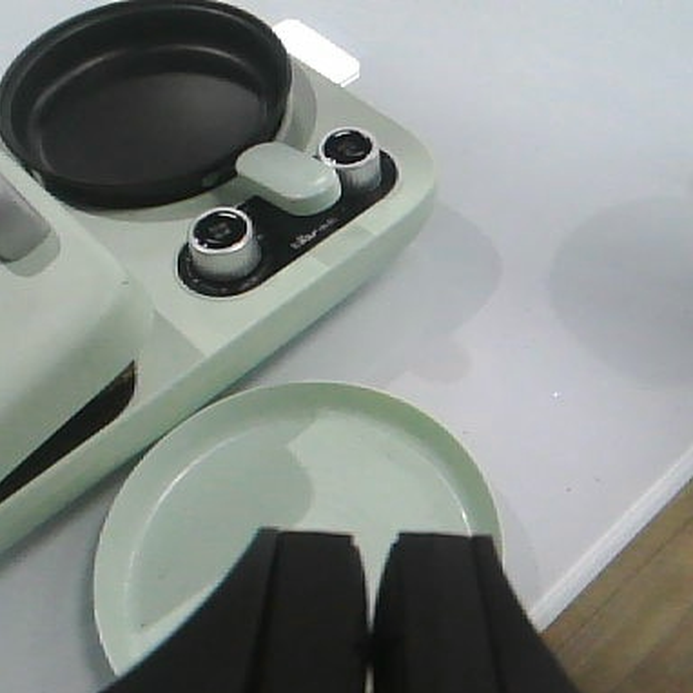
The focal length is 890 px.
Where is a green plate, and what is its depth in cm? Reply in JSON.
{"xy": [231, 499], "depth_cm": 43.0}
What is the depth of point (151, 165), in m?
0.492
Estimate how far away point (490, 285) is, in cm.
50.8
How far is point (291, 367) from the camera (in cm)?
48.1
